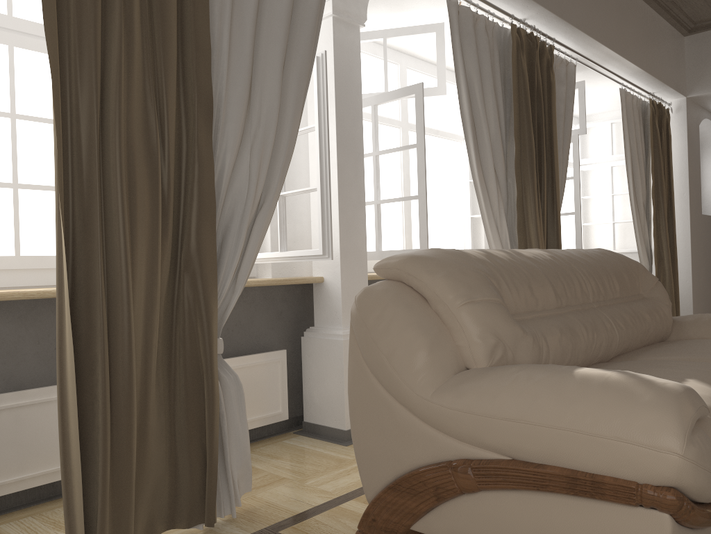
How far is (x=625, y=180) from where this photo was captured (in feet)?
19.8

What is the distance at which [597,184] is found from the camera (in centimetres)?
622

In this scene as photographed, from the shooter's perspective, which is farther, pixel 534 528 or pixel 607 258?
pixel 607 258

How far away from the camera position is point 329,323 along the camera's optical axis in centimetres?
309

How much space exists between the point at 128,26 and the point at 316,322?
1.75m

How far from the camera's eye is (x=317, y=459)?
272cm

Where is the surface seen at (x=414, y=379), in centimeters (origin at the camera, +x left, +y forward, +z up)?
(-17, 176, -32)

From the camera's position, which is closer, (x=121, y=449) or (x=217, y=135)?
(x=121, y=449)

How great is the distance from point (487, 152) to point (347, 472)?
6.06ft

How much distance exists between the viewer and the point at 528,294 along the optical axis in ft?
6.90

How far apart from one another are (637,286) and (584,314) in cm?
75

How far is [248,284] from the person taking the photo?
2769 millimetres

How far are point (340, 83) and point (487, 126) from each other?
848 millimetres

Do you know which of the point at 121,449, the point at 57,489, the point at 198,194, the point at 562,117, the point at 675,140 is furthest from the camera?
the point at 675,140

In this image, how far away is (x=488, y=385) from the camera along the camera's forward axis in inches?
63.9

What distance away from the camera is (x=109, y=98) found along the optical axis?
175 cm

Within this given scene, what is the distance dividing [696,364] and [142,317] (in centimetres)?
181

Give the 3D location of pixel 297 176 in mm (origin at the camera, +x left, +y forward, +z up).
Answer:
(313, 3327, 490)

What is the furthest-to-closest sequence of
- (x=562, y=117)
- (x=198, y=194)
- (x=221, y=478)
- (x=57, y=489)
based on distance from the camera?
(x=562, y=117)
(x=57, y=489)
(x=221, y=478)
(x=198, y=194)

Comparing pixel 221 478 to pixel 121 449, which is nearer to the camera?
pixel 121 449

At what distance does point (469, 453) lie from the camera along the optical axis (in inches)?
64.5

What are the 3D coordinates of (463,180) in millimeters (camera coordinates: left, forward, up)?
(-829, 4730, 664)

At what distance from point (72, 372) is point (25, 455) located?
0.80m
